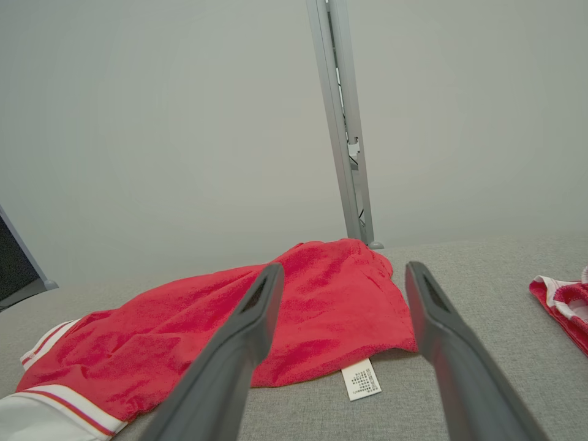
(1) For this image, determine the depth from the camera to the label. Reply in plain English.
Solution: The label has a depth from the camera of 23.5cm.
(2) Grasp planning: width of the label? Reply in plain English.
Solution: In reality, the label is 2.5cm wide.
